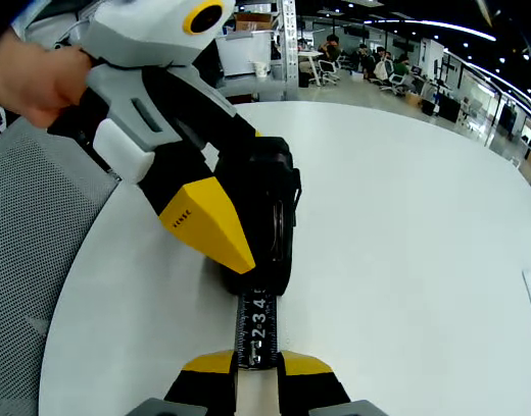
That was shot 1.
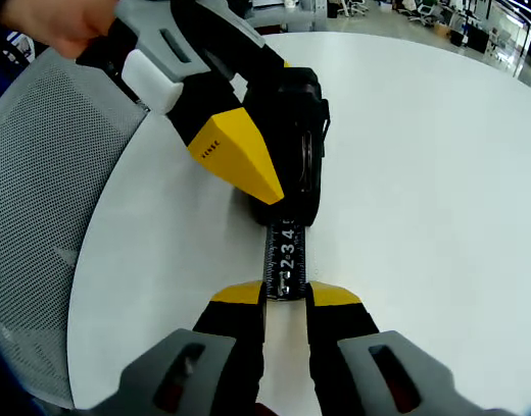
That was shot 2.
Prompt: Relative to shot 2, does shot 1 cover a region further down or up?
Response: up

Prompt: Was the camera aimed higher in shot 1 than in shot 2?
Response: yes

